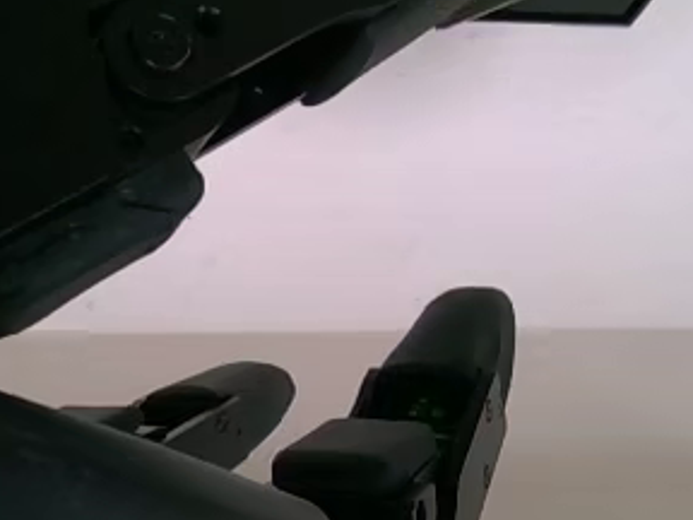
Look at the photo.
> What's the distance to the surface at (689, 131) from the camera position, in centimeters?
34.6
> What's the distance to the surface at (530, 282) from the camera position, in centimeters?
48.7
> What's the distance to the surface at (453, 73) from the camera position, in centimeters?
29.4
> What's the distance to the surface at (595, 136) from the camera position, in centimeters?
34.1
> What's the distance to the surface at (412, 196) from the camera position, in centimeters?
38.1
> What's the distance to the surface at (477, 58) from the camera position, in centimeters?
28.9
